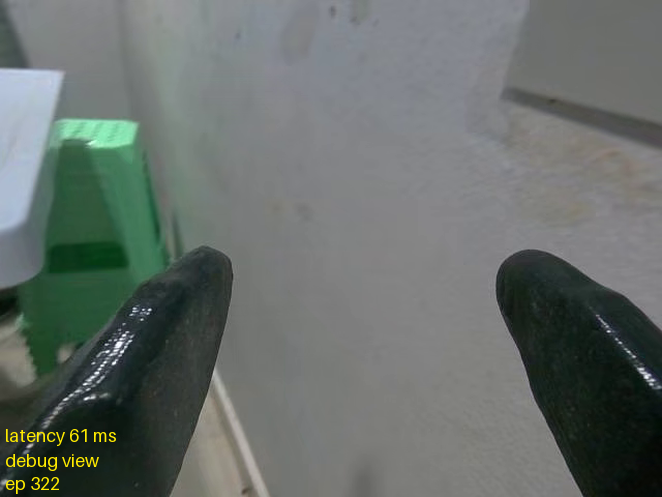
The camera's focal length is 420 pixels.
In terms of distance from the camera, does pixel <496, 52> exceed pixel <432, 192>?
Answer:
no
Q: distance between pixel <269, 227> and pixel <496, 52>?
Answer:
about 35 cm
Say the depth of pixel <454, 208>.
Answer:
about 24 cm
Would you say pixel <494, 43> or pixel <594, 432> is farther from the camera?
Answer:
pixel <494, 43>
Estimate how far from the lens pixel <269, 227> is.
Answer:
about 51 cm
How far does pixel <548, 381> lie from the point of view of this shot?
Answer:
about 8 cm
